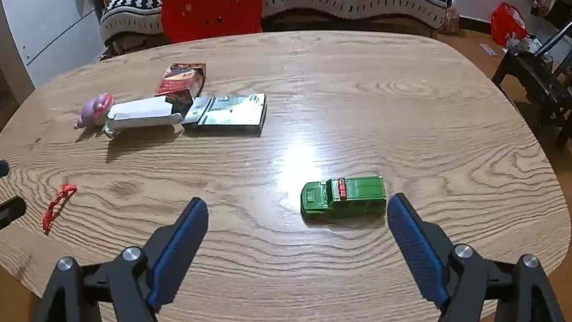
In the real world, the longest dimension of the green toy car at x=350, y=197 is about 7.5 centimeters.
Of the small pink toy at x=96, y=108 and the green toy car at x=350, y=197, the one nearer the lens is the green toy car.
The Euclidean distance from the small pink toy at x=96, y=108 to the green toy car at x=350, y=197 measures 37.4 centimeters.
